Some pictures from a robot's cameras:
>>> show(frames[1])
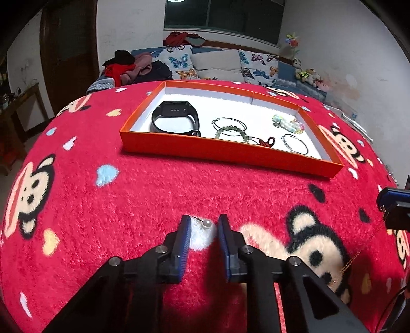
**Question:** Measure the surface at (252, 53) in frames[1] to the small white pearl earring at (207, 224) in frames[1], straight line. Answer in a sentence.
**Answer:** The vector from the surface at (252, 53) in frames[1] to the small white pearl earring at (207, 224) in frames[1] has a length of 88 inches.

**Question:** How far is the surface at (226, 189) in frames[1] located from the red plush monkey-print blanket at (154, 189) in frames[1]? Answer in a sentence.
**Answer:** The surface at (226, 189) in frames[1] and the red plush monkey-print blanket at (154, 189) in frames[1] sit about 3 inches from each other.

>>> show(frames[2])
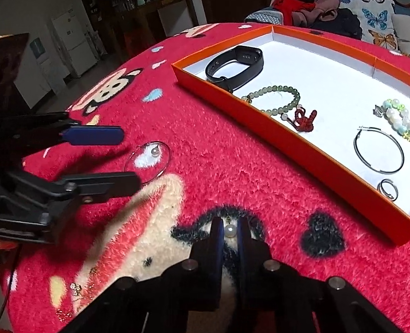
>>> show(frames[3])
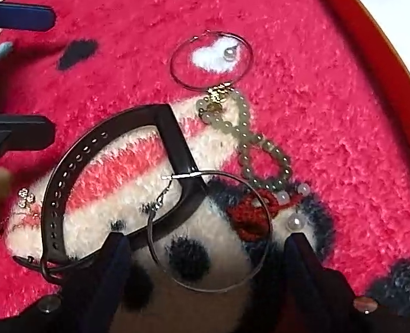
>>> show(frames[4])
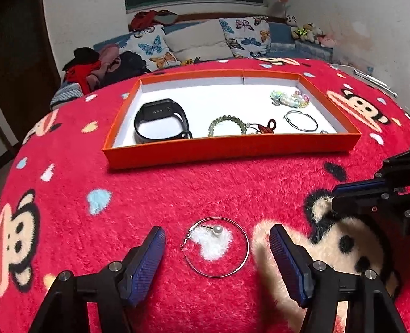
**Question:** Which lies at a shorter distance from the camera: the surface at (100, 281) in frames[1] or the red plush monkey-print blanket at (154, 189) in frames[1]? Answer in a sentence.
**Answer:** Looking at the surface at (100, 281) in frames[1] and the red plush monkey-print blanket at (154, 189) in frames[1], the camera sits closer to the surface at (100, 281) in frames[1].

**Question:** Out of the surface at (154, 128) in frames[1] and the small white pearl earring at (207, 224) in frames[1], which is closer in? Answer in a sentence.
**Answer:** Out of the surface at (154, 128) in frames[1] and the small white pearl earring at (207, 224) in frames[1], closest to the camera is the small white pearl earring at (207, 224) in frames[1].

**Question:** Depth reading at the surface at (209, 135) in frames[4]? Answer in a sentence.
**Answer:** Looking through the camera, the surface at (209, 135) in frames[4] is about 10 inches away.

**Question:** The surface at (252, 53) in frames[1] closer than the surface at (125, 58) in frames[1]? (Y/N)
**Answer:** N.

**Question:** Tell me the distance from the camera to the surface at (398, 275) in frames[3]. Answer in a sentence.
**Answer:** In camera coordinates, the surface at (398, 275) in frames[3] has a depth of 5 inches.

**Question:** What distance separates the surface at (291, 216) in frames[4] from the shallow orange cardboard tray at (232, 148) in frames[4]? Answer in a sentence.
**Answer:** As the crow flies, the surface at (291, 216) in frames[4] to the shallow orange cardboard tray at (232, 148) in frames[4] is 4 inches.

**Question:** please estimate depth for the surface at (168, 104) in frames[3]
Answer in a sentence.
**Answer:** Along the camera's viewing axis, the surface at (168, 104) in frames[3] is 7 inches out.

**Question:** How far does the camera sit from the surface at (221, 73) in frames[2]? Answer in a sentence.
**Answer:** The range from the camera to the surface at (221, 73) in frames[2] is 10 inches.

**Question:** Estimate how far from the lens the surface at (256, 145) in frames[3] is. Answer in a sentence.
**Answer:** In camera coordinates, the surface at (256, 145) in frames[3] has a depth of 6 inches.

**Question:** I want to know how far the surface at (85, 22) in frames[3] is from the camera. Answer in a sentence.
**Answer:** The z-distance from the camera to the surface at (85, 22) in frames[3] is 10 inches.

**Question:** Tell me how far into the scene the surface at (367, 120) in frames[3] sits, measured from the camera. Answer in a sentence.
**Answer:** The photo places the surface at (367, 120) in frames[3] at a depth of 6 inches.

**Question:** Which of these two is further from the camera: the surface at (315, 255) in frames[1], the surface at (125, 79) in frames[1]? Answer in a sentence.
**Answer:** Between the surface at (125, 79) in frames[1] and the surface at (315, 255) in frames[1], the one that lies farther from the camera is the surface at (125, 79) in frames[1].

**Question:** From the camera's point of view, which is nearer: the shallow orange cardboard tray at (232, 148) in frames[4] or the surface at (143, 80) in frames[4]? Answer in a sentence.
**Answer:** Out of the shallow orange cardboard tray at (232, 148) in frames[4] and the surface at (143, 80) in frames[4], closest to the camera is the shallow orange cardboard tray at (232, 148) in frames[4].

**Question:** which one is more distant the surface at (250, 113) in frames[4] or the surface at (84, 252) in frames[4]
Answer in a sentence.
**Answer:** Measured from the camera, the farther of the surface at (250, 113) in frames[4] and the surface at (84, 252) in frames[4] is the surface at (250, 113) in frames[4].

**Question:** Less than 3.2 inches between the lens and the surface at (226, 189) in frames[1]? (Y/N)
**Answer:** N.

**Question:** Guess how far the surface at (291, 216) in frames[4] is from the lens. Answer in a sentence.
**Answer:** The surface at (291, 216) in frames[4] appears at a camera distance of 6 inches.

